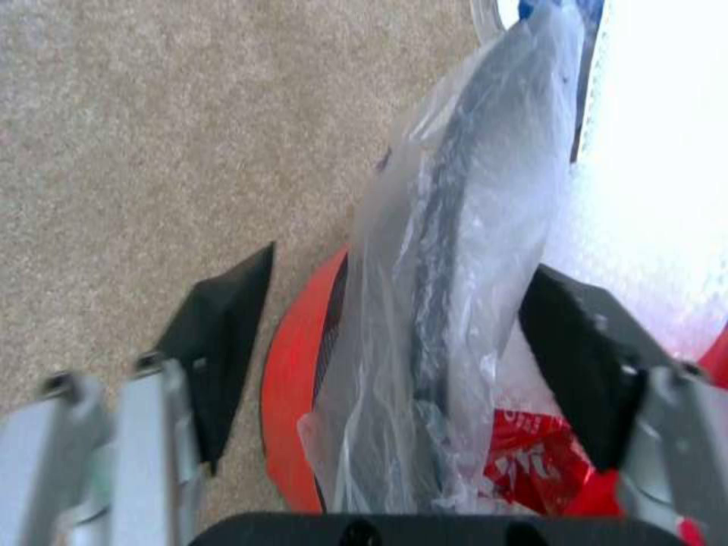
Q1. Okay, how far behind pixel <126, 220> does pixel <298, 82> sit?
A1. Approx. 8.8cm

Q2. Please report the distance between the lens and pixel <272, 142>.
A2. Approx. 35.2cm

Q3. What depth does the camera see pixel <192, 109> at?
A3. Approx. 32.3cm

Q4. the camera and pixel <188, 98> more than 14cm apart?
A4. Yes

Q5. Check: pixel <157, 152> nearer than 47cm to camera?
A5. Yes

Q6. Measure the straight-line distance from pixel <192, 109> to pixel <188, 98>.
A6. Approx. 0.8cm

